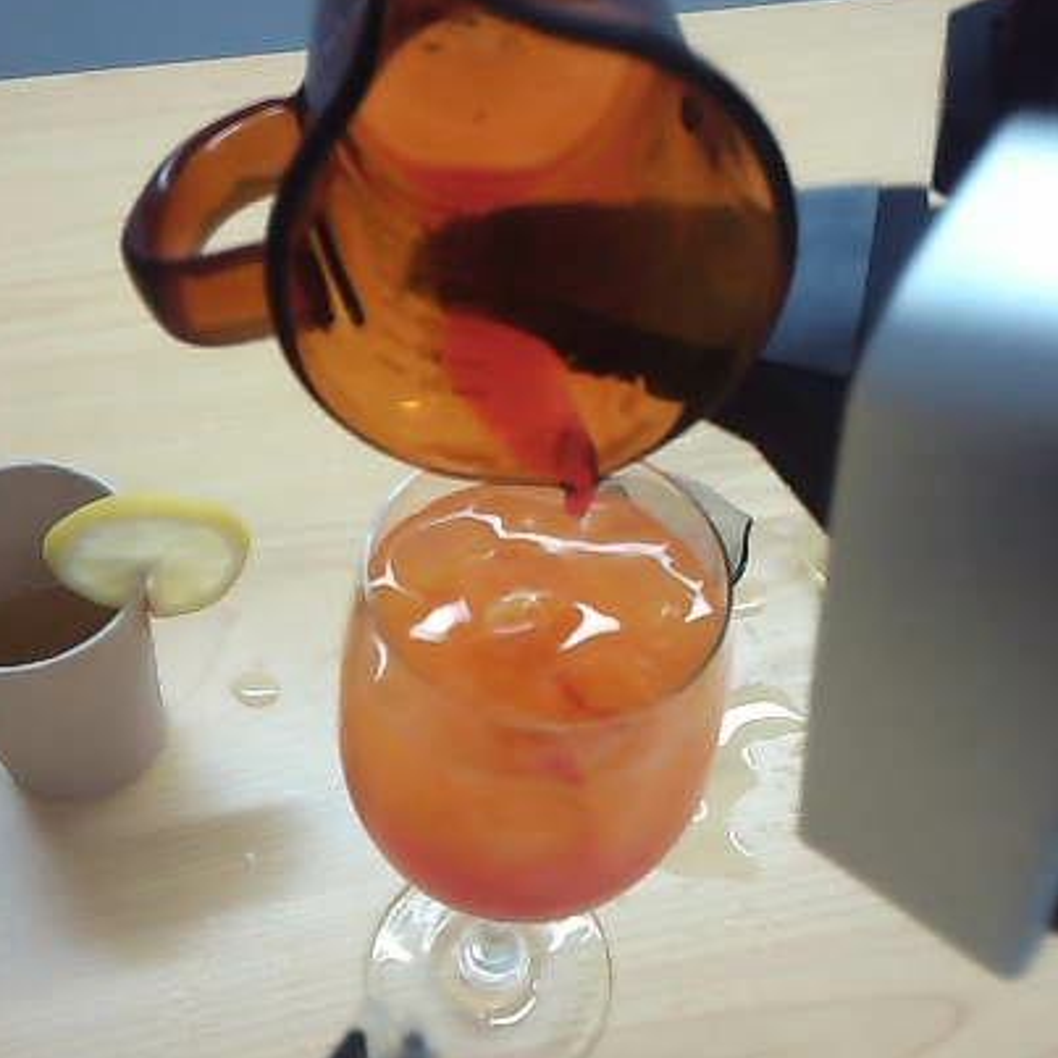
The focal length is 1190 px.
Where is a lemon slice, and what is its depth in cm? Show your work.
Location: (150, 542)
Edge pixels: (43, 541), (246, 566)
Apparent span = √((246 − 43)² + (566 − 541)²) = 205 px
Physical span ≈ 5.4 cm
Distance = focal length × physical span ÷ apparent span = 1190 × 5.4 ÷ 205 = 31.3 cm
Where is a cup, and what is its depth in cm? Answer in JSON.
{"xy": [526, 219], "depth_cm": 14.4}
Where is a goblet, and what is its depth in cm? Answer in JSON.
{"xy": [526, 681], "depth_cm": 20.1}
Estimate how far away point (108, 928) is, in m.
0.367
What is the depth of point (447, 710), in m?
0.199
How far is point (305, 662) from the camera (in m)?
0.429
